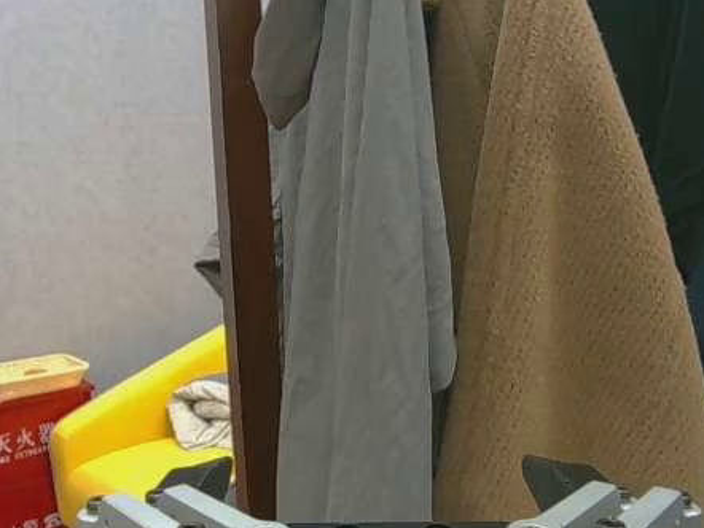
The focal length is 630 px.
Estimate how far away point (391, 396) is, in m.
0.322
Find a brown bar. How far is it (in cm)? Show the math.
Location: (257, 288)
Edge pixels: (219, 227), (270, 224)
Size in pixels = sqrt((270 - 219)^2 + (227 - 224)^2) = 51 px
True size ≈ 4.1 cm
Depth = focal length * true size / size in pixels = 630 * 4.1 / 51 = 50.6 cm
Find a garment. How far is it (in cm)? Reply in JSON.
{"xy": [341, 66], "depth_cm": 36.5}
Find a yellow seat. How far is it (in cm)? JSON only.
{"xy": [112, 447], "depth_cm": 177.1}
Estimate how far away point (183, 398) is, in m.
1.846
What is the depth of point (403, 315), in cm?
32.1
